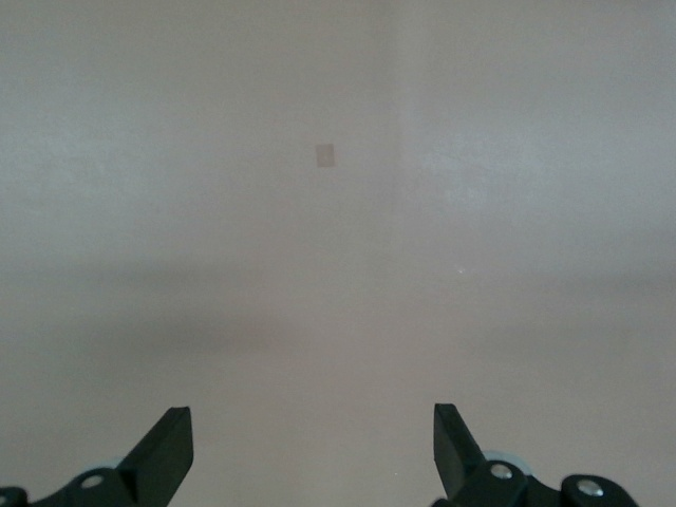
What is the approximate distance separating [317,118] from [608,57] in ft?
1.314

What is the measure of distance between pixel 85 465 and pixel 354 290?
0.463 m

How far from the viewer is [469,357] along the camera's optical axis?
0.589 metres

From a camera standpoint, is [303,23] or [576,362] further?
[576,362]

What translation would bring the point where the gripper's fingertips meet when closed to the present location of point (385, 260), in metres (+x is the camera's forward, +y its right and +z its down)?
(0.403, 0.071, -0.059)

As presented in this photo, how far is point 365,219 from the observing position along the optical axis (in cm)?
55.9

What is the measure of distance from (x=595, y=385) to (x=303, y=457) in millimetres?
445

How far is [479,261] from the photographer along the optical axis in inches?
22.54

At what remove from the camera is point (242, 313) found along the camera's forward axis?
568 millimetres

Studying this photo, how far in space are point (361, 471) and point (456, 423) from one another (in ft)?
1.785

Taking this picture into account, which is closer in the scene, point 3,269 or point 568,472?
point 3,269

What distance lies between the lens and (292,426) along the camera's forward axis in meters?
0.592

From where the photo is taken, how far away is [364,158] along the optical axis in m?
0.549

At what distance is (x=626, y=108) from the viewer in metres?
0.554

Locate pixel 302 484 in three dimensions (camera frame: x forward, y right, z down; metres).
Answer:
(0.605, -0.057, 0.336)

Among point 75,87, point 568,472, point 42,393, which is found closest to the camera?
point 75,87

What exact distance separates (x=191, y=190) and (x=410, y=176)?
11.56 inches

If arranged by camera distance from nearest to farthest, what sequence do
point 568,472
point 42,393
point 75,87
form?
point 75,87
point 42,393
point 568,472

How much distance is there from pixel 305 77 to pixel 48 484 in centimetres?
67.8

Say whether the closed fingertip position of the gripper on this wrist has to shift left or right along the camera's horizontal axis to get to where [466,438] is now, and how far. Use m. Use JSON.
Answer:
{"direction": "right", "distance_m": 0.047}

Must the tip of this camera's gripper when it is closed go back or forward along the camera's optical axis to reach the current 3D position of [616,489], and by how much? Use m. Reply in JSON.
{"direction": "back", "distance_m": 0.071}

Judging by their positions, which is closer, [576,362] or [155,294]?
[155,294]

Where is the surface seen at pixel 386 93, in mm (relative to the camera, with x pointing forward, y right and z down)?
(539, 59, -218)

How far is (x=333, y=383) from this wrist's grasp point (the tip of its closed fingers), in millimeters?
439

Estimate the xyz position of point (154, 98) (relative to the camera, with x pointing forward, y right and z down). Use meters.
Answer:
(0.528, -0.242, -0.207)

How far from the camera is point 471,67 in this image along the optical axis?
539 millimetres

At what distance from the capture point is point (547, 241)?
573mm
